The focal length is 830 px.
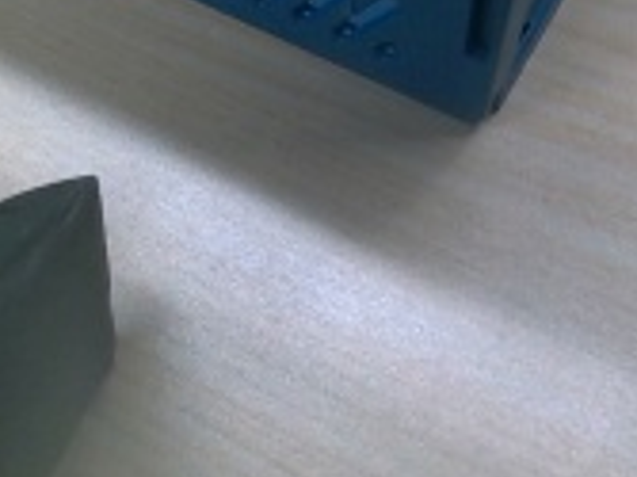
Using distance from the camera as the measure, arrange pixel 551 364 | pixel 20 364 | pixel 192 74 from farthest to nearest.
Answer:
pixel 192 74
pixel 551 364
pixel 20 364

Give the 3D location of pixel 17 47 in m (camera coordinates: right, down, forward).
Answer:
(-0.044, -0.028, 0.122)

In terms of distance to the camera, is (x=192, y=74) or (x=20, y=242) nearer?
(x=20, y=242)

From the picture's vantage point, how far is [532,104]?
0.11 metres

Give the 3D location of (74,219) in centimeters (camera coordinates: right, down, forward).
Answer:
(-2.3, -0.2, 8.2)

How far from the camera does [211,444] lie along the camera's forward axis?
97 millimetres

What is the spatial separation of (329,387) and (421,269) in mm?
19

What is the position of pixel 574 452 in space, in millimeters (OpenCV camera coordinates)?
(29, 24, 94)

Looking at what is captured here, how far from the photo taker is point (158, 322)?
0.10m

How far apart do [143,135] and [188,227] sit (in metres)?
0.02

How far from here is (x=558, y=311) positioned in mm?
101

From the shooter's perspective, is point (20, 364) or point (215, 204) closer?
point (20, 364)

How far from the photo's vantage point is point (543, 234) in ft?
0.34

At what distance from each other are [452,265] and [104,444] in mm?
46

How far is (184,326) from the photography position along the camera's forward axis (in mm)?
103

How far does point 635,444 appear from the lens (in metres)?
0.09

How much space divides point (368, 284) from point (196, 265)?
0.02 metres

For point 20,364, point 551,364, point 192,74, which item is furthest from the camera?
point 192,74

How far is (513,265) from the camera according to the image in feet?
0.34

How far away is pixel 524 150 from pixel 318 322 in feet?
0.12

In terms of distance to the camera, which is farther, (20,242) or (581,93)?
(581,93)

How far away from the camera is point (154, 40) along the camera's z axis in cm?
12.1
